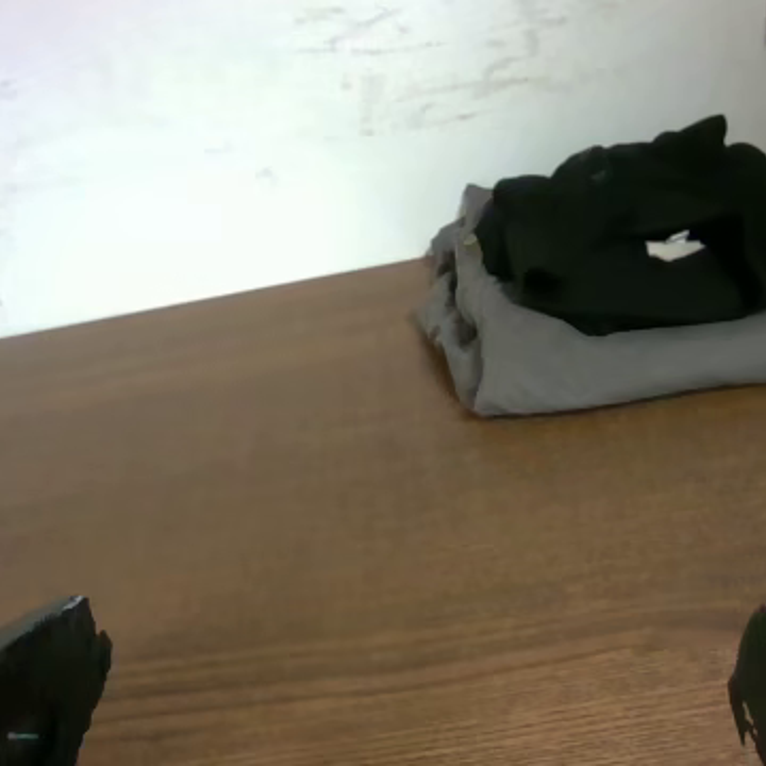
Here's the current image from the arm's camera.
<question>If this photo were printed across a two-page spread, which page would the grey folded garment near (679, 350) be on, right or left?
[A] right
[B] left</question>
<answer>A</answer>
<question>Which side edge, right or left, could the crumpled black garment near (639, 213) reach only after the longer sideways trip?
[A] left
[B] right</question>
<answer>A</answer>
